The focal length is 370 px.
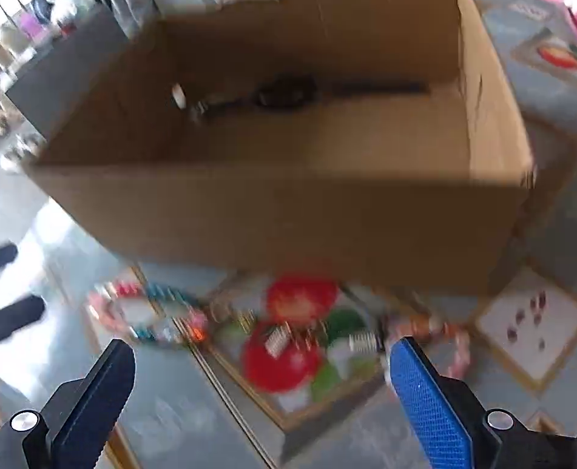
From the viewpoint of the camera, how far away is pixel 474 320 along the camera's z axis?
7.81 inches

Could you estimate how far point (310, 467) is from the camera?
0.580 ft

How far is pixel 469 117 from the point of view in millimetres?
265

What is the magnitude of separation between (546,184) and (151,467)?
338mm

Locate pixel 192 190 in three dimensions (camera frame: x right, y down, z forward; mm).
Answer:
(-45, -21, 171)

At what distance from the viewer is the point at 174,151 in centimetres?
35.0

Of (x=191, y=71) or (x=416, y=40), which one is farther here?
(x=191, y=71)

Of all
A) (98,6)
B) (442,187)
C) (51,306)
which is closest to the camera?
(442,187)

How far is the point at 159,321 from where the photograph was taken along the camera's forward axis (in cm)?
25.2

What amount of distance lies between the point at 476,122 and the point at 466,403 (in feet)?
0.715

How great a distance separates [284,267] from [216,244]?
0.044 m

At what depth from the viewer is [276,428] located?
7.63 inches

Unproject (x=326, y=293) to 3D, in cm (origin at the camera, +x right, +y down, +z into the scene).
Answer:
(2.4, 3.7, 23.3)

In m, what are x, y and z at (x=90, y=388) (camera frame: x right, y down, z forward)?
(-0.048, 0.038, 0.077)

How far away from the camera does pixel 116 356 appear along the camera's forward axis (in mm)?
90

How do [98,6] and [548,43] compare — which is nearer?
[548,43]

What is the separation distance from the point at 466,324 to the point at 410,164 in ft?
0.422

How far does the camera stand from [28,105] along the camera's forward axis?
114.8 centimetres

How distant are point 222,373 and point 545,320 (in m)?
0.203

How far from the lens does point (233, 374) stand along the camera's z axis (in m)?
0.218

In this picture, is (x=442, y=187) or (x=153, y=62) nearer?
(x=442, y=187)

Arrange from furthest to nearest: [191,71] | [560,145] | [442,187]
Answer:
[191,71], [560,145], [442,187]

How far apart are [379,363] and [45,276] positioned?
0.311 meters
